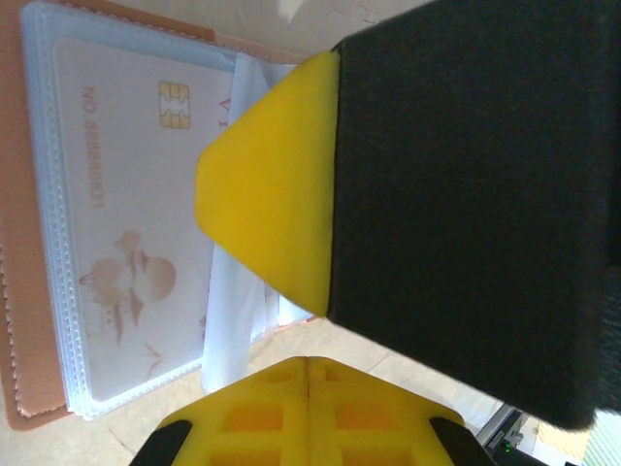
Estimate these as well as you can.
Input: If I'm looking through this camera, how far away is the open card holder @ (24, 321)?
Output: 0.093m
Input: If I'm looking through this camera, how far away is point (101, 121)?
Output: 0.088m
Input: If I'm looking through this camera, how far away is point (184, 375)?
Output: 0.130m
